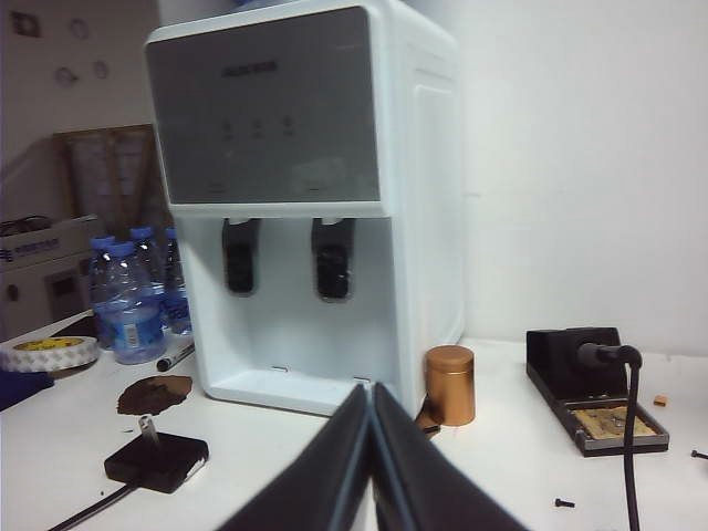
Please estimate how far the spot at pixel <549, 381> lies from the spot at pixel <280, 167>. Answer in m.
=> ~0.341 meters
How far away does the spot at pixel <402, 496> sit from the point where this was shot? Answer in m.
=> ~0.065 meters
Looking at this photo, what's the depth of the spot at pixel <280, 167>? Answer in m.
=> ~0.439 meters
checking depth order, the spot at pixel <468, 323> or the spot at pixel <310, 276> nearer the camera?
=> the spot at pixel <310, 276>
What's the distance between the spot at pixel <402, 496> and the spot at pixel <0, 274>? Answer in m.
=> ~1.896 meters
So how far away from us is the spot at pixel <549, 381> in this picture? Answer in m.
=> ~0.515 meters
distance camera the spot at pixel <0, 274>
Answer in m.
=> ~1.584 meters
